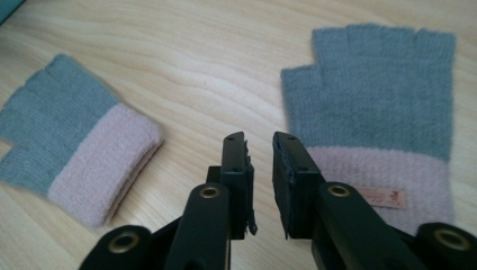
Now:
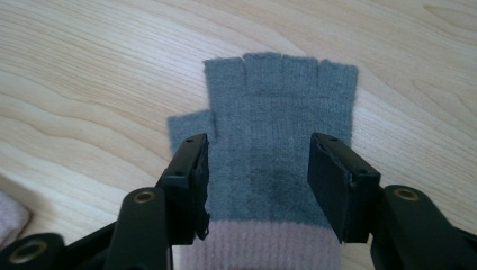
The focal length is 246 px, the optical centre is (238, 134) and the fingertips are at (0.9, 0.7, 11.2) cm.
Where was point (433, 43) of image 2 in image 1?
out of view
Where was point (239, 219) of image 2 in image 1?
[348, 146]
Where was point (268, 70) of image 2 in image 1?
[369, 37]
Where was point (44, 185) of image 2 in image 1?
[173, 120]
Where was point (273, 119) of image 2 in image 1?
[376, 73]
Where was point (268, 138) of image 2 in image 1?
[372, 86]
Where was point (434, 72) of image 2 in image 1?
out of view
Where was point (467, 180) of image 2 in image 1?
out of view
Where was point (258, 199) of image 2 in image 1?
[365, 131]
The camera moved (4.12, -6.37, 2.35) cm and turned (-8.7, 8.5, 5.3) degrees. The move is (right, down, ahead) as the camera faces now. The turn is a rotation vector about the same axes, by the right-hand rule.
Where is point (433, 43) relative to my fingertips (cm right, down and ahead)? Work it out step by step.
In image 1: out of view, so can't triangulate
Depth ~ 15.7 cm
Right of the camera ~ 12.7 cm
Down from the camera ~ -5.9 cm
Offset = (right, down, depth) - fingertips = (12.7, -5.9, 15.7) - (0.9, 0.7, 11.2) = (11.8, -6.6, 4.5) cm
Would closing now pinch that exact spot? no
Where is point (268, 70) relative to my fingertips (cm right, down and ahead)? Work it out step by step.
In image 1: (369, 37)
Lens distortion: small
With the camera's turn undone = (369, 37) rotated by (8.7, -8.5, -5.3) degrees = (322, -12)
Parallax in y = -12 - 70 = -82 px
Pixels from centre = -12 - 134 = -146 px
Depth = (focal length * move down - pixels from centre * move ahead) / parallax = (246 * (-6.37) - (-146) * 2.35) / (-82) = (-1567.02 - (-343.1)) / (-82) = -1223.92 / (-82) = 14.9 cm
Right of the camera = (x - centre x) * depth / focal length = (268 - 238) * 14.9 / 246 = 1.8 cm
Down from the camera = (y - centre y) * depth / focal length = (70 - 134) * 14.9 / 246 = -3.9 cm
Offset = (right, down, depth) - fingertips = (1.8, -3.9, 14.9) - (0.9, 0.7, 11.2) = (0.9, -4.6, 3.7) cm
Would closing now pinch that exact spot? no
